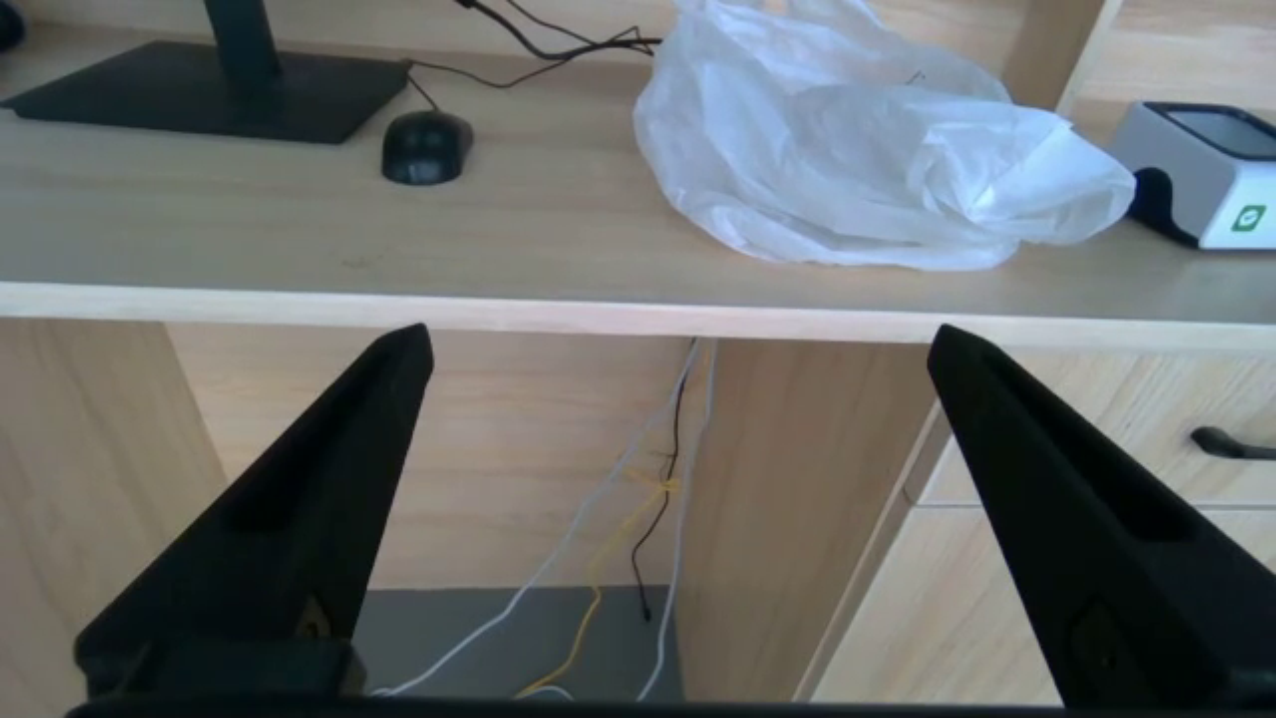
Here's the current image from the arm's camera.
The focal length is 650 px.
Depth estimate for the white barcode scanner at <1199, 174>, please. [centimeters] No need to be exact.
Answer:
Approximately 43 cm.
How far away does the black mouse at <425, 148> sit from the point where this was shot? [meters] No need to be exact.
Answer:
Approximately 0.42 m.
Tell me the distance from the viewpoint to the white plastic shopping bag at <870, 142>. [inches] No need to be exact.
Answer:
Approximately 11 in.
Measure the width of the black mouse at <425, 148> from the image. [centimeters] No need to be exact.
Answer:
Approximately 5 cm.
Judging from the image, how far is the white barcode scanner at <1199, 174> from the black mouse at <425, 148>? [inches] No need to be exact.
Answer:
Approximately 20 in.
